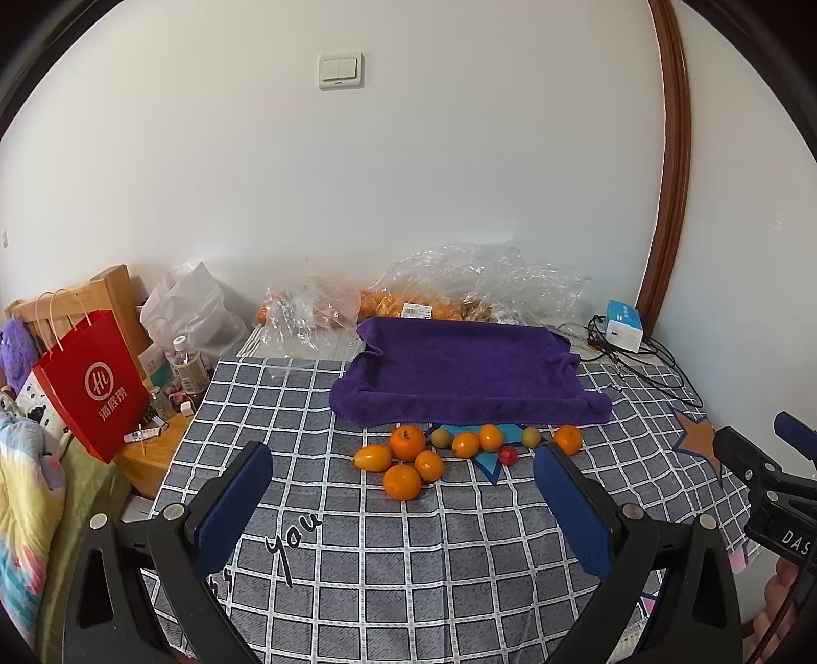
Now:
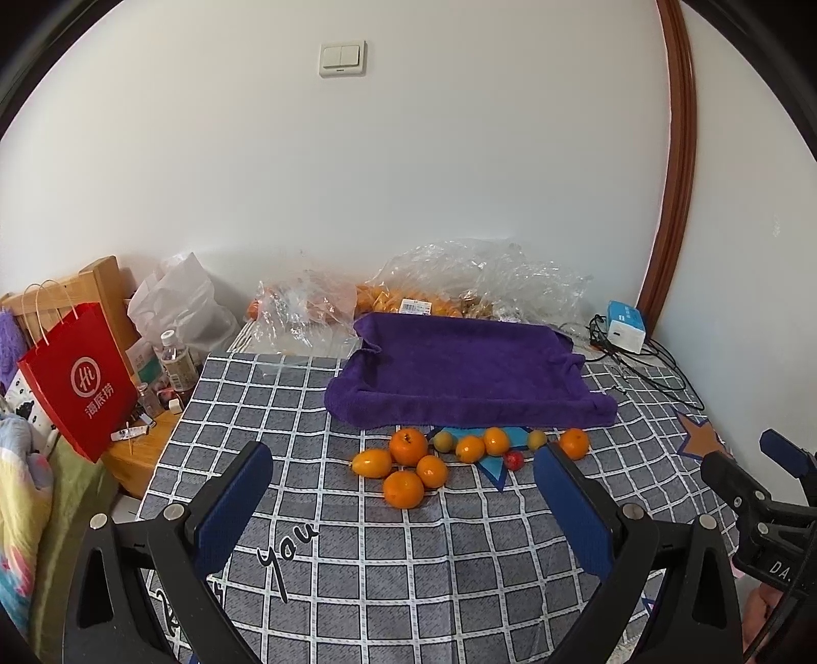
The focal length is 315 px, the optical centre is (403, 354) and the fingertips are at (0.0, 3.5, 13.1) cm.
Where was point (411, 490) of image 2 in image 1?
[409, 483]
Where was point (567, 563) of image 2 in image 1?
[558, 553]
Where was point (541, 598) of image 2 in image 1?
[532, 586]
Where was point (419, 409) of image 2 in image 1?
[419, 407]
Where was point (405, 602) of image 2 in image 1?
[402, 587]
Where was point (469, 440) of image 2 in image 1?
[464, 436]
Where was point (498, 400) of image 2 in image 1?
[496, 398]
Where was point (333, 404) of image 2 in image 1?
[337, 404]
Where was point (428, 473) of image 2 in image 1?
[425, 467]
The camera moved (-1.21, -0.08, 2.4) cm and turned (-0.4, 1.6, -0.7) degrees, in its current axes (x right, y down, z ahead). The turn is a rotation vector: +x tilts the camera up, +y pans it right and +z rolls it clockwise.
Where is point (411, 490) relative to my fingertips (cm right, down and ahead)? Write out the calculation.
Match in image 1: (409, 483)
Lens distortion: too large to triangulate
Depth by eye: about 27.9 cm
Right of the camera: about 0.8 cm
Down from the camera: about 13.0 cm
Offset = (right, down, depth) - fingertips = (0.8, 13.0, 27.9) - (0.0, 3.5, 13.1) = (0.8, 9.5, 14.8) cm
Between the fingers? no
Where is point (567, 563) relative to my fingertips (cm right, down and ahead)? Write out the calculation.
Match in image 1: (558, 553)
Lens distortion: too large to triangulate
Depth by eye: about 22.7 cm
Right of the camera: about 16.2 cm
Down from the camera: about 20.5 cm
Offset = (right, down, depth) - fingertips = (16.2, 20.5, 22.7) - (0.0, 3.5, 13.1) = (16.2, 17.0, 9.6) cm
Between the fingers? no
